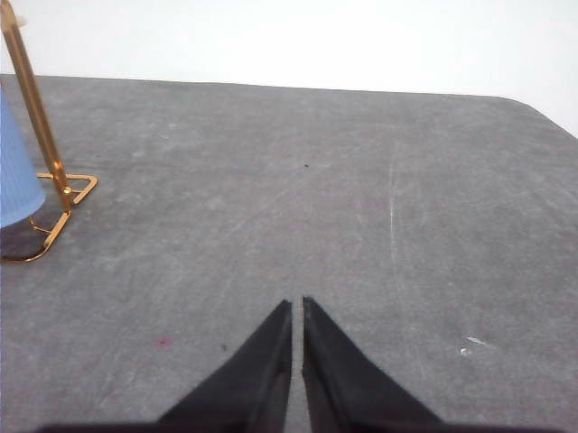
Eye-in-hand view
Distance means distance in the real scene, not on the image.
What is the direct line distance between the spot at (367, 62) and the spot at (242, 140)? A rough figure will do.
29 centimeters

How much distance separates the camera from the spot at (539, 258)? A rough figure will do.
33 centimeters

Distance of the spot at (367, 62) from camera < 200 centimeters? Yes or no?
Yes

